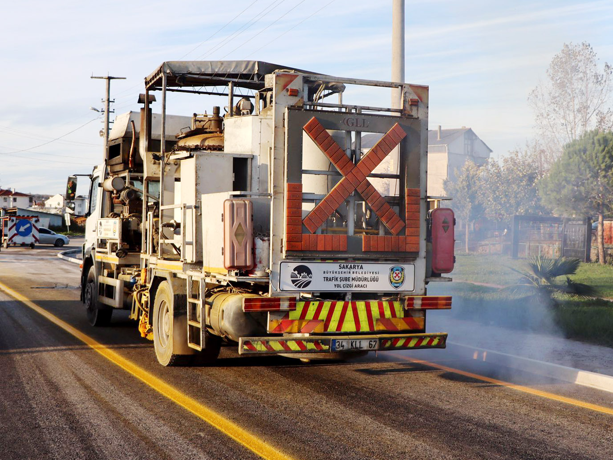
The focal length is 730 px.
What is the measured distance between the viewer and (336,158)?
773cm

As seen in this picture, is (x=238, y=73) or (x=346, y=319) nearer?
(x=346, y=319)

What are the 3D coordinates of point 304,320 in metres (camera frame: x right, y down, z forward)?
(-0.02, 0.94, 7.68)

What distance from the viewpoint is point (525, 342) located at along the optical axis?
10.8m

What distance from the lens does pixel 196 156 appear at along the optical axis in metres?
8.29

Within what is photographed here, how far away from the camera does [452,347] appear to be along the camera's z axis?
1054cm

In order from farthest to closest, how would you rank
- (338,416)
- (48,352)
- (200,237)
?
(48,352)
(200,237)
(338,416)

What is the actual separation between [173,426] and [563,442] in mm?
3242

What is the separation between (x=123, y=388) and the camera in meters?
7.89

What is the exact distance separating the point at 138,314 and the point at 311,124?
15.8 feet

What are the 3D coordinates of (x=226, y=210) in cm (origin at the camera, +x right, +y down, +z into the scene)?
(-81, -20, 744)

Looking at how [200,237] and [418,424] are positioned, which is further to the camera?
[200,237]

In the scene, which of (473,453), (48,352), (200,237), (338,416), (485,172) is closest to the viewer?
(473,453)

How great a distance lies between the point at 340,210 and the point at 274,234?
94 cm

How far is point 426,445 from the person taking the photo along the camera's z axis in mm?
5814

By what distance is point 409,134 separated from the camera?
8.12 meters

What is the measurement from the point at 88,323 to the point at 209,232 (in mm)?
6274

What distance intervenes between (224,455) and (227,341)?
358 cm

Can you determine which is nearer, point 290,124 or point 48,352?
point 290,124

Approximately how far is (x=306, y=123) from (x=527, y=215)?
30.2 m

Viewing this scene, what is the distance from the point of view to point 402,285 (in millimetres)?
8136

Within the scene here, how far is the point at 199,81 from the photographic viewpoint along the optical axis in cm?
1082

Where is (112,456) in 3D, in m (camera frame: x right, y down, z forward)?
(-1.44, 1.68, 5.47)
